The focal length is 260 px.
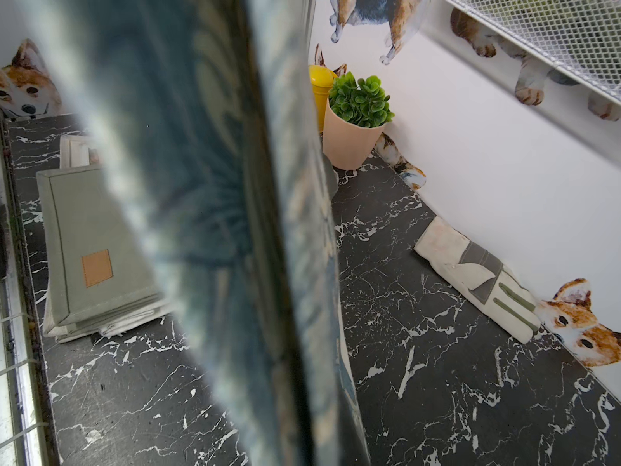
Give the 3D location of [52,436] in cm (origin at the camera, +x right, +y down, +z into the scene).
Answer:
(-28.3, 21.0, 29.7)

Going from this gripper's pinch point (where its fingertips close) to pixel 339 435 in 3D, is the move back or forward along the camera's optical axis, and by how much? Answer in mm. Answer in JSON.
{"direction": "back", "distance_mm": 26}

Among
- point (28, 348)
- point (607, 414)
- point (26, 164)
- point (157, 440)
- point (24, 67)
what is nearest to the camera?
point (157, 440)

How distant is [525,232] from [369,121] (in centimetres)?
36.6

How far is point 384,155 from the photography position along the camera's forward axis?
0.705m

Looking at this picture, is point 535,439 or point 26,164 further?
point 26,164

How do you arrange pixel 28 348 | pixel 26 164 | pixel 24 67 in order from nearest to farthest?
pixel 28 348 → pixel 26 164 → pixel 24 67

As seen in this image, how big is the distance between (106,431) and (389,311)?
1.319 ft

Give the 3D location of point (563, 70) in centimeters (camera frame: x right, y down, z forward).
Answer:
(29.4, -17.5, 29.2)

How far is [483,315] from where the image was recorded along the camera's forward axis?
0.469 metres

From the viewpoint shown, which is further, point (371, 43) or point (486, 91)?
point (371, 43)

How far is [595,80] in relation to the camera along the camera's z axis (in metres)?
0.273

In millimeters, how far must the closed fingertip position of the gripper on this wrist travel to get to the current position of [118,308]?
348

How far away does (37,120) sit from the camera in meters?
0.548

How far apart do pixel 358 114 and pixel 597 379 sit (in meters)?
0.651

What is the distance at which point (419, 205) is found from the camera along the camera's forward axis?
605 mm

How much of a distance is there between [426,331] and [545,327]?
25.5 centimetres

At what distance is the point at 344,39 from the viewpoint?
68.9 centimetres

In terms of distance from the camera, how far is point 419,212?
0.591m

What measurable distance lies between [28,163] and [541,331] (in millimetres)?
982

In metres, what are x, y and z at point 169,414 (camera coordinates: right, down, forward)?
(-0.170, 0.205, 0.320)

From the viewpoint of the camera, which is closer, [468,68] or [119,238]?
[119,238]

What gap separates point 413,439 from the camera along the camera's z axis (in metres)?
0.345

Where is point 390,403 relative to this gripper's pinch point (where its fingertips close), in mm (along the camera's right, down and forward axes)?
(106, 176, 271)

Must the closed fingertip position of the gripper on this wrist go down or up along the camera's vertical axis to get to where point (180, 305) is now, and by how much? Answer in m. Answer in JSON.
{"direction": "up", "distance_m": 0.038}

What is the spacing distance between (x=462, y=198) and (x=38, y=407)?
74.1 centimetres

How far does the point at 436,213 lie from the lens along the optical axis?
0.628 m
